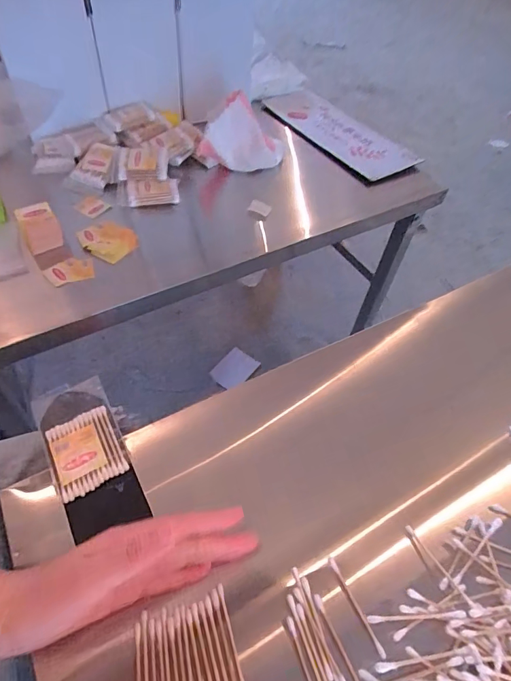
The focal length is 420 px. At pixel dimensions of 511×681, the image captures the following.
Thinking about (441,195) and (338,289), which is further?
(338,289)

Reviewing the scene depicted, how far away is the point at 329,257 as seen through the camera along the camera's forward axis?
1.36 metres

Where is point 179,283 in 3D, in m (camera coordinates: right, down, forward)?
(-0.098, -0.073, 0.536)

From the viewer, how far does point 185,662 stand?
28.4 centimetres

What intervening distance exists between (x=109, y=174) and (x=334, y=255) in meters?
0.86

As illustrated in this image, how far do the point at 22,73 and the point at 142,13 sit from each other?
14.23 inches

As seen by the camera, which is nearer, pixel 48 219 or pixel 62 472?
pixel 62 472

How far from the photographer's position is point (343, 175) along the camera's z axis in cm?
75.6

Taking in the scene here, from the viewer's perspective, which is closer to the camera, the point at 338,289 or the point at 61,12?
the point at 61,12

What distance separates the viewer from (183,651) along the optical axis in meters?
0.29

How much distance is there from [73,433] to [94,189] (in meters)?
0.43

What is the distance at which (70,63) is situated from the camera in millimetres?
916

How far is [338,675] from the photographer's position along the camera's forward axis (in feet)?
0.94

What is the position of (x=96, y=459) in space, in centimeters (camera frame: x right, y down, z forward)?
(-13.9, 10.4, 36.4)

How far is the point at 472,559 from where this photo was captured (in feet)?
1.10

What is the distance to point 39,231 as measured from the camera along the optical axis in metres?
0.54

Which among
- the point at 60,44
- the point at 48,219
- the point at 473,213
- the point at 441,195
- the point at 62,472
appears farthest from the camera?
the point at 473,213

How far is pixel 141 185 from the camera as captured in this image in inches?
24.98

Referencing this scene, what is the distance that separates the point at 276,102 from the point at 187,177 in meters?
0.36

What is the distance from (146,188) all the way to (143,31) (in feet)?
1.67

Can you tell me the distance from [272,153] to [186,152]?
0.481ft

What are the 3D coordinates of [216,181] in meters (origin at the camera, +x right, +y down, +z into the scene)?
(-0.069, -0.280, 0.731)

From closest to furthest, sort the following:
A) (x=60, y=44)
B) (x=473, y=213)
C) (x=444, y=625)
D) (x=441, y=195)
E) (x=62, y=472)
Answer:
(x=444, y=625)
(x=62, y=472)
(x=441, y=195)
(x=60, y=44)
(x=473, y=213)
